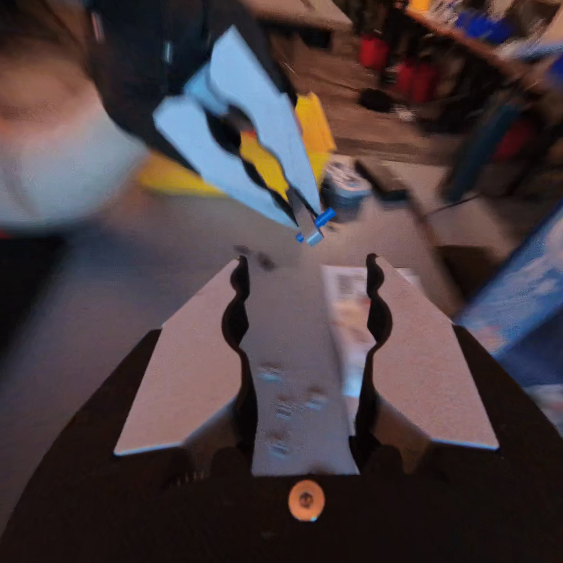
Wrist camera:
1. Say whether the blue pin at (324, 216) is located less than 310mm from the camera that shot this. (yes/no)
yes
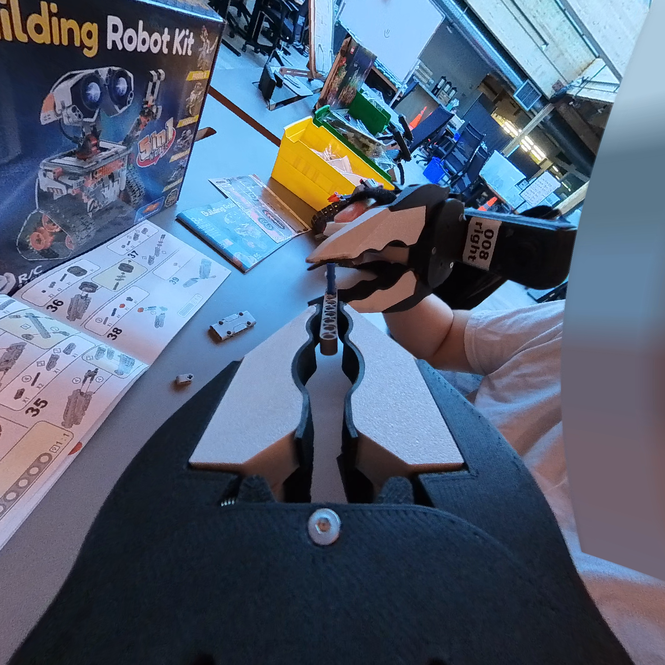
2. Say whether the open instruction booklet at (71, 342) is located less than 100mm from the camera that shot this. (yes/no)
no
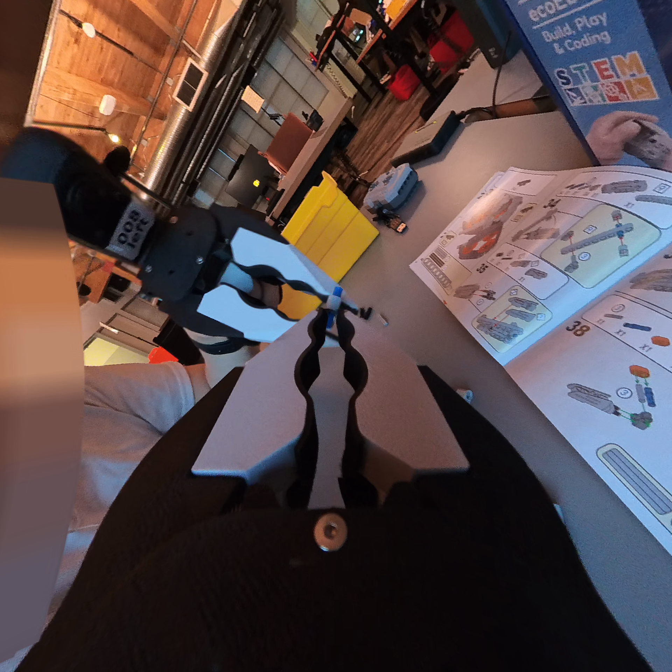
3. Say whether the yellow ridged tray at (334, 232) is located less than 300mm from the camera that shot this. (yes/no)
no
